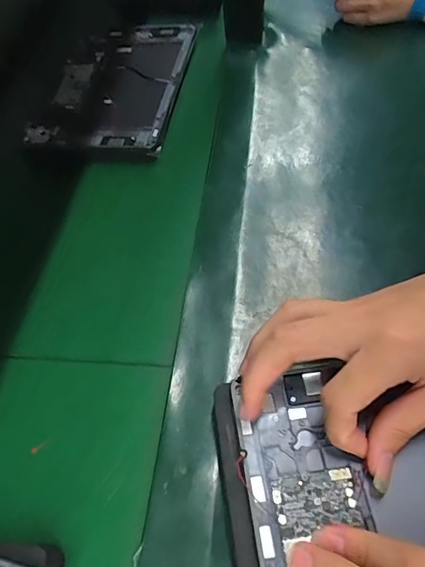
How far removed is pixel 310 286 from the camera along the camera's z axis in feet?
1.16

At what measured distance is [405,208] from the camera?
1.300 ft

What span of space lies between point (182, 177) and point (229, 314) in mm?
178

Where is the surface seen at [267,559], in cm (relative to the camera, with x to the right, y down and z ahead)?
(2.8, 14.1, 22.2)

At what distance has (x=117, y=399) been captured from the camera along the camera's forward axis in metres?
0.32

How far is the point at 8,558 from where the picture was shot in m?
0.23

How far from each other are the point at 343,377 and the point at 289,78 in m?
0.40

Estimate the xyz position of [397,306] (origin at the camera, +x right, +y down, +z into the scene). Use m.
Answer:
(0.103, 0.013, 0.242)

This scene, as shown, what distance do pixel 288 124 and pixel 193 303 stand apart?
0.24 m

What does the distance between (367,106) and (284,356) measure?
349mm

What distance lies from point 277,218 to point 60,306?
0.682ft

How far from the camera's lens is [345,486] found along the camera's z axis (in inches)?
9.43

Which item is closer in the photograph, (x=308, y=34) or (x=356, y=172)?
(x=356, y=172)

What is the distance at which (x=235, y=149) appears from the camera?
1.482 ft

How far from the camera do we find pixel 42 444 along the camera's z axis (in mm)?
299

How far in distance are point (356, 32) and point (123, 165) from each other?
33.6cm

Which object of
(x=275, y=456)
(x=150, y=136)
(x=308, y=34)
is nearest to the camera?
(x=275, y=456)

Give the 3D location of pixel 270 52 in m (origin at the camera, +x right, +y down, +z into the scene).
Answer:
(0.070, -0.277, 0.519)

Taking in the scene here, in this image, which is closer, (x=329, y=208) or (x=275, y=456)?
(x=275, y=456)

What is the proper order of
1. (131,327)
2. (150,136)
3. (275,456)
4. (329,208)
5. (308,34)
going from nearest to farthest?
(275,456), (131,327), (329,208), (150,136), (308,34)

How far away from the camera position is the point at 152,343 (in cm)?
33.6

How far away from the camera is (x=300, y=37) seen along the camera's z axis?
1.797 ft

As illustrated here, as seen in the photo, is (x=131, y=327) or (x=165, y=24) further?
(x=165, y=24)
